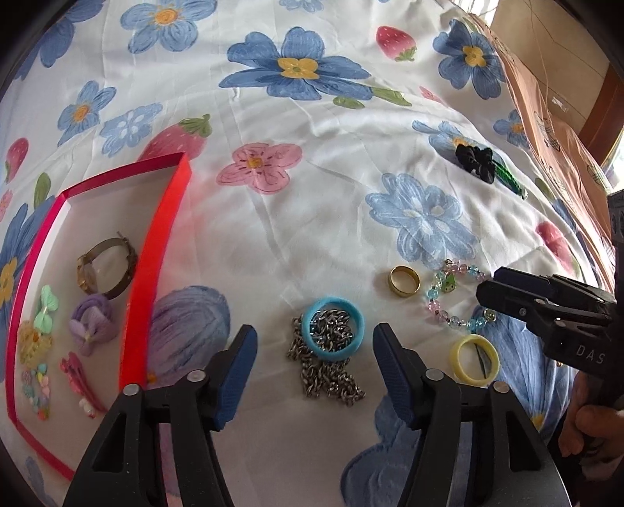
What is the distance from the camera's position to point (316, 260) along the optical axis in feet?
0.532

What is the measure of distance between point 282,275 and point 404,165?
179 millimetres

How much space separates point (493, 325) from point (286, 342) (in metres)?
0.149

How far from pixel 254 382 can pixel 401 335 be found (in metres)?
0.090

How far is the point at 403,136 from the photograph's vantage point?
253mm

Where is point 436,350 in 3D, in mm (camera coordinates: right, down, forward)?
(74, 52, 129)

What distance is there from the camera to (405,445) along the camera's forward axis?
0.097m

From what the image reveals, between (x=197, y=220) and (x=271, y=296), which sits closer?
(x=271, y=296)

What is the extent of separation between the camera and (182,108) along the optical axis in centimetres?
25.8

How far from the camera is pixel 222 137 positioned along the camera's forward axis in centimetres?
22.9

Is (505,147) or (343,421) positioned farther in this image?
(505,147)

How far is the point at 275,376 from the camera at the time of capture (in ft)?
0.391

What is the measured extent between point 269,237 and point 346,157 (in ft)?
0.398

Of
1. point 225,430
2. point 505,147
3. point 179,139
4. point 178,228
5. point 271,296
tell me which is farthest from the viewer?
point 505,147

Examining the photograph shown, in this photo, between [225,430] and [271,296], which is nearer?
[225,430]

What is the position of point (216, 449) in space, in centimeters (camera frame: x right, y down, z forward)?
(-5.3, 9.7, 9.2)

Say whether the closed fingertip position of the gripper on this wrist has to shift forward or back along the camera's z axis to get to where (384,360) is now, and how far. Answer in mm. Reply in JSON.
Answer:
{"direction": "back", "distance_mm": 33}

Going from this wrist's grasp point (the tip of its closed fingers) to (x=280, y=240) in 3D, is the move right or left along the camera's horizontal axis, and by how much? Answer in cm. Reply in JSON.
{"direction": "left", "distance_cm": 2.5}

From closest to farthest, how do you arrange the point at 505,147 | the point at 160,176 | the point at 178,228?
the point at 178,228, the point at 160,176, the point at 505,147

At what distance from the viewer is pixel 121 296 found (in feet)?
0.441

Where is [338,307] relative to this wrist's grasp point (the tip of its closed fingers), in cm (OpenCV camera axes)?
(1.4, -1.0, 1.4)

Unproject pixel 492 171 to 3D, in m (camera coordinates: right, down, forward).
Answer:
(0.230, -0.124, 0.232)

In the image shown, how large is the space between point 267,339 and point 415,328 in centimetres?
9.1

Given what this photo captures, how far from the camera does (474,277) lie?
166mm

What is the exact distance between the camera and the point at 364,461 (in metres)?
0.092

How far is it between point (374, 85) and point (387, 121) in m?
0.159

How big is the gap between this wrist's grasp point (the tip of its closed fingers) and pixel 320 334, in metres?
0.005
